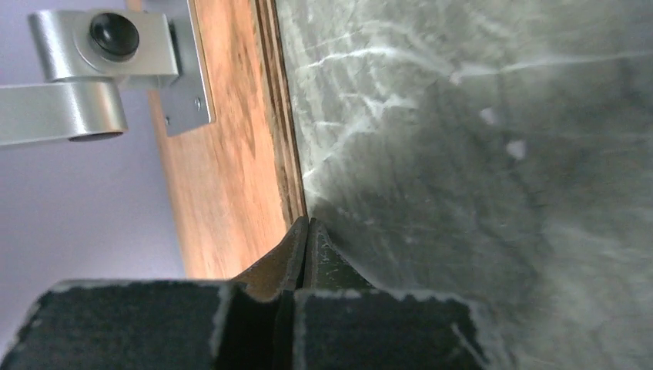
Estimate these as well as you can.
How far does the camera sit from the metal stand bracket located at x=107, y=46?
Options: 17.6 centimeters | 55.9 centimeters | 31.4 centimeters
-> 17.6 centimeters
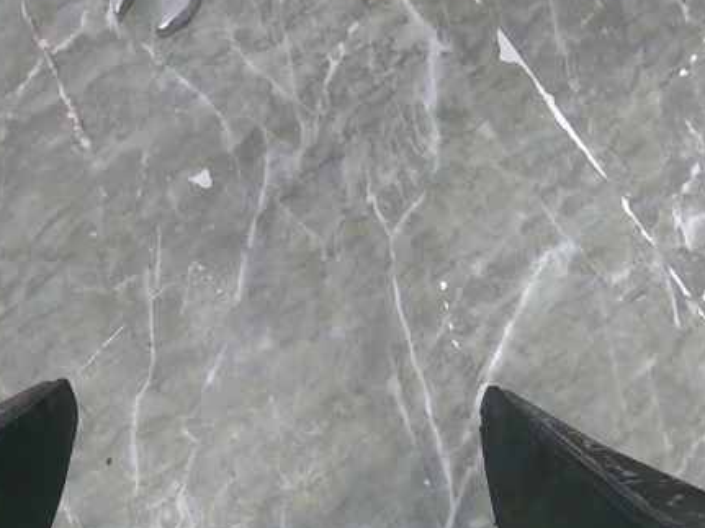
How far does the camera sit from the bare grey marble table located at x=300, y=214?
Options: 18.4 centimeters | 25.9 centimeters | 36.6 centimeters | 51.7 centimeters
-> 36.6 centimeters
